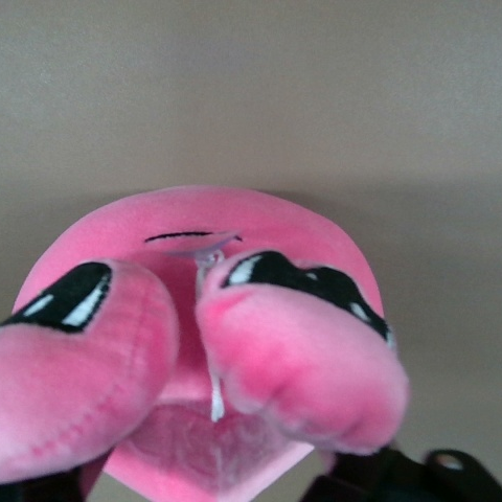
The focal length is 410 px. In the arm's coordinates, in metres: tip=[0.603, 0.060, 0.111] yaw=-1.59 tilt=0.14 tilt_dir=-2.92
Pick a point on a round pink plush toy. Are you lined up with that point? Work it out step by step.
Round pink plush toy: at (251, 329)
Where the gripper would land: (221, 399)
Offset right in the image ≈ 0.009 m
Offset up in the image ≈ 0.063 m
Image right, in the arm's axes = (cos(yaw), sin(yaw)) = (cos(-1.59), sin(-1.59)) = (-0.019, -1.000)
Image up, in the arm's axes = (-sin(yaw), cos(yaw)) = (1.000, -0.019)
Move = offset right * image right + offset up * image up = 0.009 * (-0.019, -1.000) + 0.063 * (1.000, -0.019) = (0.063, -0.010) m
Target = tip + move = (0.603, 0.060) + (0.063, -0.010) = (0.666, 0.050) m
Length of the move = sqrt(0.063^2 + (-0.010)^2) = 0.064 m
Lined up (within 0.02 m)? 0.064 >= 0.02, so no
